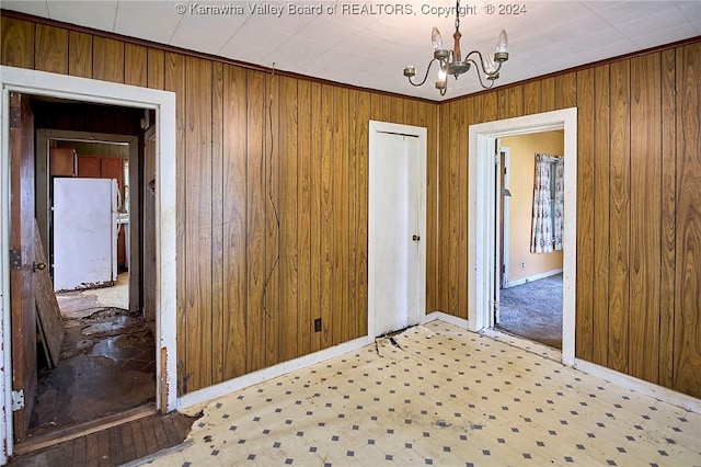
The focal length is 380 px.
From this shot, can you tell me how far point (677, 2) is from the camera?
2.00 meters

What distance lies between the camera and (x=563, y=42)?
2533 millimetres

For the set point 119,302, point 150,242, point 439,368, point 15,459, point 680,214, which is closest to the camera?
point 15,459

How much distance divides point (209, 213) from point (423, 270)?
240 centimetres

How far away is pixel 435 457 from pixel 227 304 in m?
1.72

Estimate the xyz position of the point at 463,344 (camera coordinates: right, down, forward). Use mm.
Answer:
(1091, 1070, 3693)

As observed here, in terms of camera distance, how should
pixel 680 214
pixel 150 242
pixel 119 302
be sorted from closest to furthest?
pixel 680 214
pixel 150 242
pixel 119 302

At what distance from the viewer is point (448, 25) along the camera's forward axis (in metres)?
2.23

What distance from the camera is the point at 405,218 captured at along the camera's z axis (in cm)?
405

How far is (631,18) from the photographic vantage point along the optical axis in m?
2.18

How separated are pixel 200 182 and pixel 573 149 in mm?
2914

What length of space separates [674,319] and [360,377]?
2262 millimetres

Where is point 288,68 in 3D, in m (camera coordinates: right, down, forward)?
(-0.48, -1.27, 2.96)

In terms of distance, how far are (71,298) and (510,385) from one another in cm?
573

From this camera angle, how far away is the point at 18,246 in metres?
2.16

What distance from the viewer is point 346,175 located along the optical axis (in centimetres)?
351

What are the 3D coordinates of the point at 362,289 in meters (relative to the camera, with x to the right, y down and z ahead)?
(0.11, 0.54, 3.68)

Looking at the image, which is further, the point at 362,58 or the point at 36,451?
the point at 362,58

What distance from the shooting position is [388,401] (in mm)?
2680

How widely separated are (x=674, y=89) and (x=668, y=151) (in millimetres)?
416

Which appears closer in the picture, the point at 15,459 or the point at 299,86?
the point at 15,459

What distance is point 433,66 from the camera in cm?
295

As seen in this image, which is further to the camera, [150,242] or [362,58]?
[150,242]
